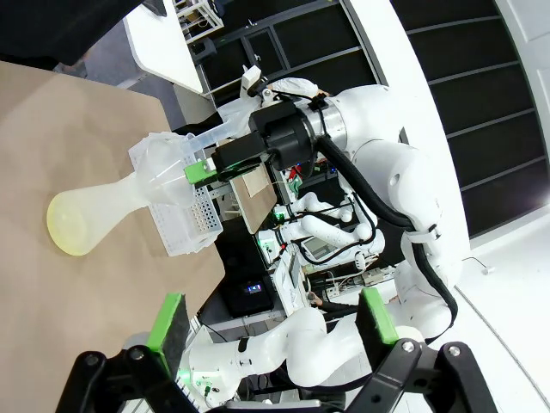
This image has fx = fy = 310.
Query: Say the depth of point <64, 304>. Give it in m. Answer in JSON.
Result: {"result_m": 0.359}
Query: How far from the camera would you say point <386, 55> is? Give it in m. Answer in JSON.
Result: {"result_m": 3.754}
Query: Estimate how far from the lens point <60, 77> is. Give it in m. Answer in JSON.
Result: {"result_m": 0.465}
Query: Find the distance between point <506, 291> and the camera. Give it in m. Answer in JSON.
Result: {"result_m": 2.889}
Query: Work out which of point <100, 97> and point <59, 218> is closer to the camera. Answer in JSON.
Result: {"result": "point <59, 218>"}
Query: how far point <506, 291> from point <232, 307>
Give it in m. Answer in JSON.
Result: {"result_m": 3.179}
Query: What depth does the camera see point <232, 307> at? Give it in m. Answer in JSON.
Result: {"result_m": 2.871}
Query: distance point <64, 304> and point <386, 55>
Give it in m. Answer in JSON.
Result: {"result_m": 4.515}
